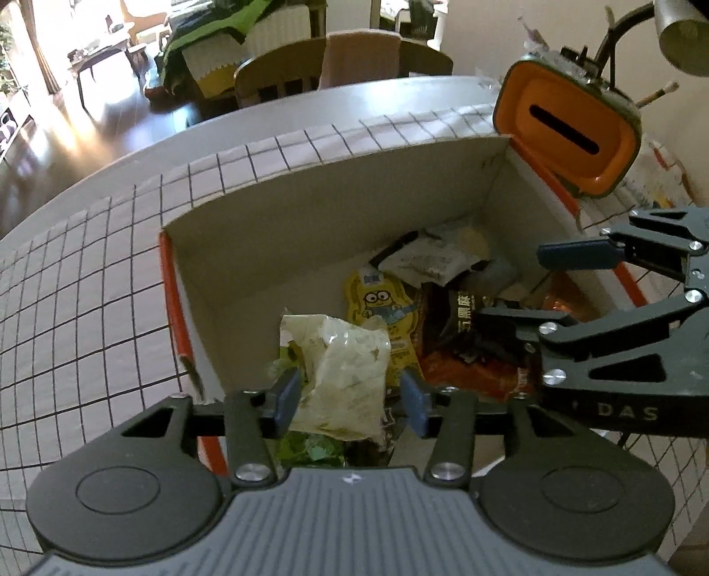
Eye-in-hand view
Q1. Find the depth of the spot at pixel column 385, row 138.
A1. 38.3 cm

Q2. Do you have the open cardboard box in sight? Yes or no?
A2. yes

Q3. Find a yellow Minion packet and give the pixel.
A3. column 380, row 305

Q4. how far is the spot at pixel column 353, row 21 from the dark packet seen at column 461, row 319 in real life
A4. 212.2 cm

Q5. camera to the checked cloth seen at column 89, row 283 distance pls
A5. 27.4 cm

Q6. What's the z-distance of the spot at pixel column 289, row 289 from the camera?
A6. 27.0 cm

